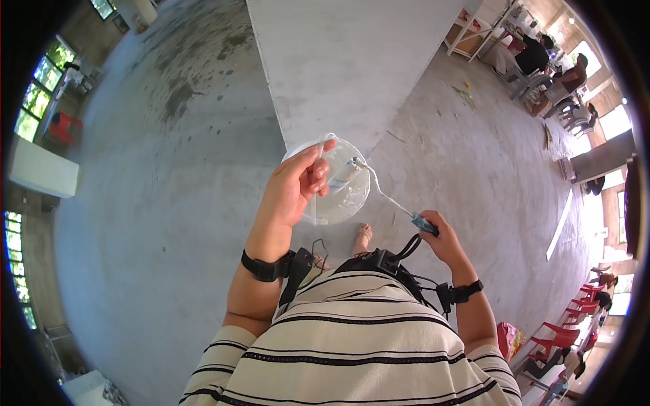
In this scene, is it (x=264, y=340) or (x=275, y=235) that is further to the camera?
(x=275, y=235)

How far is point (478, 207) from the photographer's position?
1.477 m

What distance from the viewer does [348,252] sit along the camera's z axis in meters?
1.464

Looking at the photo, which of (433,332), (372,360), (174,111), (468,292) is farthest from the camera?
(174,111)

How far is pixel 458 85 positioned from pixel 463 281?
2362 mm

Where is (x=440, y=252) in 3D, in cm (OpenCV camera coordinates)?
(24.8, 9.6, 38.9)

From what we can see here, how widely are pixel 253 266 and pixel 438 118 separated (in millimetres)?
1961

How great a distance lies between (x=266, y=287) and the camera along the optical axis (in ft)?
0.961

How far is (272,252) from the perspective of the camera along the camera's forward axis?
0.282 m

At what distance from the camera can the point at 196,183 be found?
1433mm

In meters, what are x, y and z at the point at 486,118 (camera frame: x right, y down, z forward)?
(1.846, -1.007, 1.664)

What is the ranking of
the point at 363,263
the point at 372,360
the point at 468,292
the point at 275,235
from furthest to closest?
the point at 363,263 > the point at 468,292 > the point at 275,235 > the point at 372,360

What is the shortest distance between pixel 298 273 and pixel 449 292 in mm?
338

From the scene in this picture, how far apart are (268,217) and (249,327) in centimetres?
18.8

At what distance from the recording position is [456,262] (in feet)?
1.177

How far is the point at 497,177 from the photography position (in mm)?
1523

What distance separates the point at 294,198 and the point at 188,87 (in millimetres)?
2172

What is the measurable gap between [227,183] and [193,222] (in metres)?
0.422

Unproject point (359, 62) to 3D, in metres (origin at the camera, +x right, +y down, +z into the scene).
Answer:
(0.102, -0.413, 0.483)

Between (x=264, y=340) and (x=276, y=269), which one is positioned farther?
(x=276, y=269)

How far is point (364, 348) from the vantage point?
18.2cm

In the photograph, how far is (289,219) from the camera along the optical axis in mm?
282
